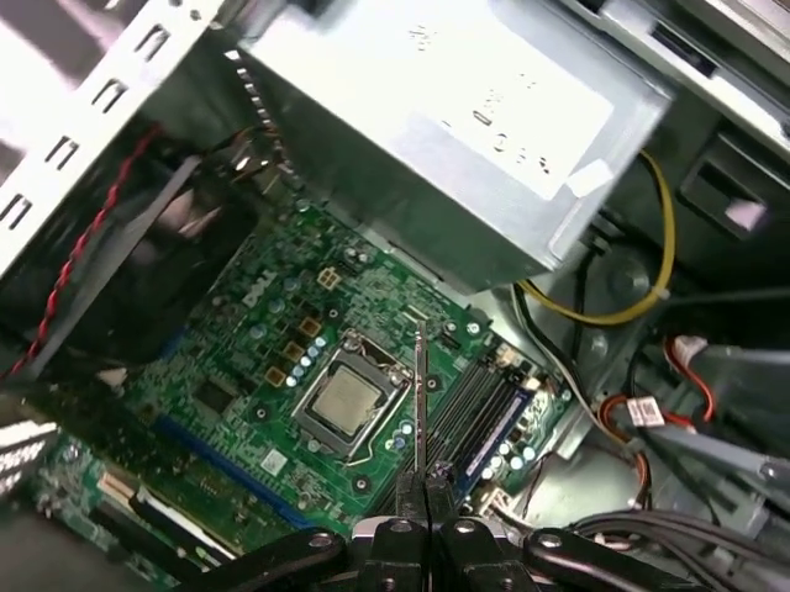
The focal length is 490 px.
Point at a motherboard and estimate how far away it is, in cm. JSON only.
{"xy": [267, 426], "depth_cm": 30.1}
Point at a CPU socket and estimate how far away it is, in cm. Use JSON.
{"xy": [363, 382], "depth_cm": 29.8}
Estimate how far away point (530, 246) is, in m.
0.169
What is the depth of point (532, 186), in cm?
17.0
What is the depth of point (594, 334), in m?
0.325
